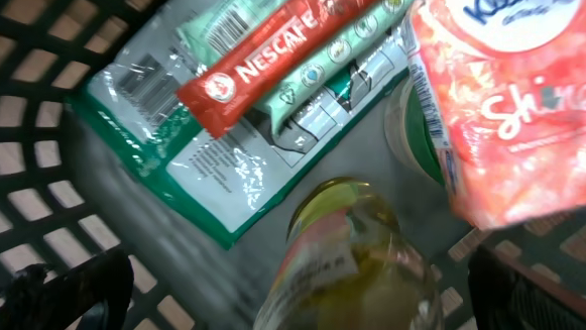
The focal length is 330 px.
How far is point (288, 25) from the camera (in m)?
0.156
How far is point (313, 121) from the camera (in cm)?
19.1
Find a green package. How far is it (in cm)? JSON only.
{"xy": [296, 88], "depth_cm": 16.9}
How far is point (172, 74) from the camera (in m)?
0.195
